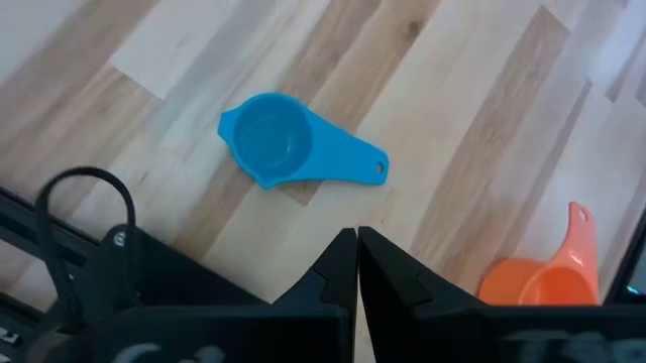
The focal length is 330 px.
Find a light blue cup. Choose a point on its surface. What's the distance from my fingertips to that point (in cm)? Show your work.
Where the fingertips would meet: pixel (356, 242), depth ≈ 11.0 cm
Light blue cup: pixel (290, 147), depth ≈ 25.1 cm
Forward = object depth - fingertip depth = 25.1 - 11.0 = 14.1 cm
Right of the fingertips ≈ -3.7 cm
Down from the fingertips ≈ -4.8 cm
Distance = √(forward² + right² + down²) = √(14.1² + (-3.7)² + (-4.8)²) = 15.3 cm
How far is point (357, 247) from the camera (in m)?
0.09
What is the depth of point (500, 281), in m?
0.28
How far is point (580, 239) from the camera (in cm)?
27.8
